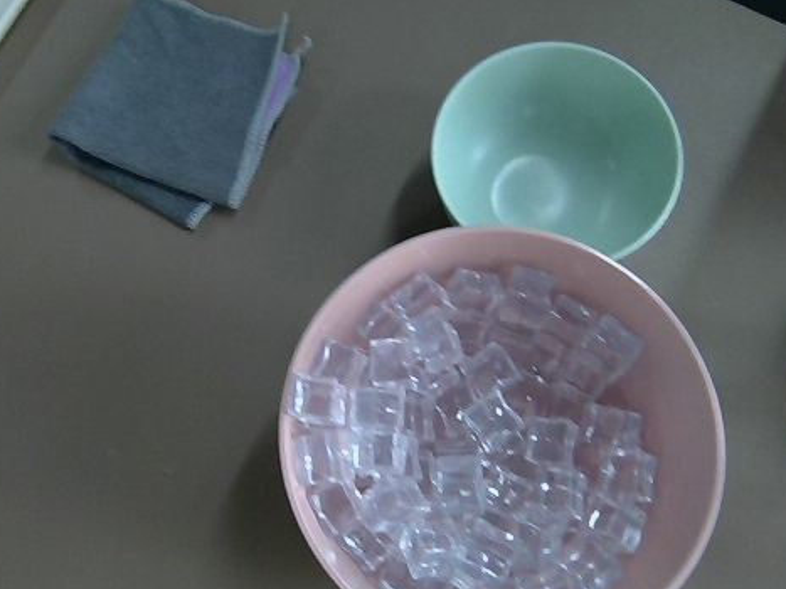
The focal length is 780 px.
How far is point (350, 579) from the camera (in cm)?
35.0
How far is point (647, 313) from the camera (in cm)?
37.1
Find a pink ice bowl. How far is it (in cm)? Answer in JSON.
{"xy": [500, 441], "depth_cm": 39.5}
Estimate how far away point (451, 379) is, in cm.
40.0
